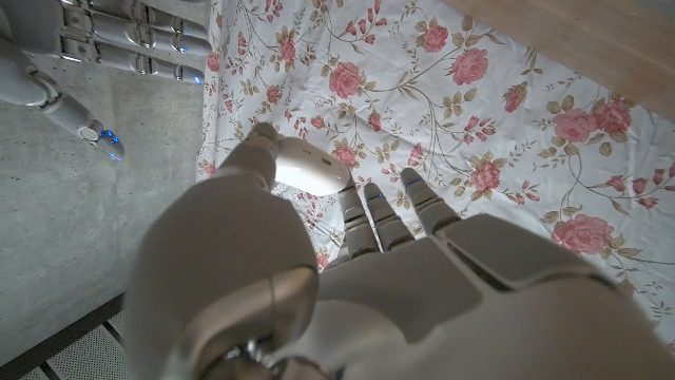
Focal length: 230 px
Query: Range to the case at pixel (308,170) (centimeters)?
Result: 14.5 cm
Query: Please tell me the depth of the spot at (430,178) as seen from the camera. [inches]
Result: 22.3 in
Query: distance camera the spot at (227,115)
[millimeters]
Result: 826 mm
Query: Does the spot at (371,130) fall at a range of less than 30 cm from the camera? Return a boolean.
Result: false
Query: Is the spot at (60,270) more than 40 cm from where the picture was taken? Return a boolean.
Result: true
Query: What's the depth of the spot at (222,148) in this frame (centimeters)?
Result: 89.0 cm
